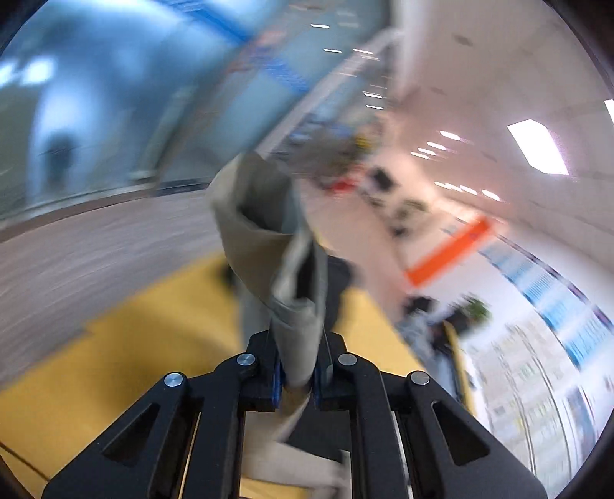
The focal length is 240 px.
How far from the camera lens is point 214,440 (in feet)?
0.145

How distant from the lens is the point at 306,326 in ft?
0.229

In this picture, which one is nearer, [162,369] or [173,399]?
[173,399]

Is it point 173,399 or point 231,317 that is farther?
point 231,317

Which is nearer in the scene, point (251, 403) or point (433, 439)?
point (433, 439)

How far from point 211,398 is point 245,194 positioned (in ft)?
0.261

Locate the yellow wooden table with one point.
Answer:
(127, 346)

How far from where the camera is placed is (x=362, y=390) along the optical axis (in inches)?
2.46

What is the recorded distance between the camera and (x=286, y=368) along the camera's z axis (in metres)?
0.076

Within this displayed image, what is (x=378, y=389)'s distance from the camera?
0.061 meters

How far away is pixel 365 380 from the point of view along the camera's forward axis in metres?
0.066

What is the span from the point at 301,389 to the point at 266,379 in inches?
0.76

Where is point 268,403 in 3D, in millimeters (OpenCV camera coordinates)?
(-9, 46, 64)

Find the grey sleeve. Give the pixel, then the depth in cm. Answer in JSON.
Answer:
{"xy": [265, 238], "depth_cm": 9.0}

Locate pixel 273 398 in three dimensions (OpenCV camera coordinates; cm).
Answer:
(-0.7, 4.4, 6.5)

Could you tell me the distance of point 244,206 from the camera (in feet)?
0.329

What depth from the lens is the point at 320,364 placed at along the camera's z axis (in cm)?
7.9
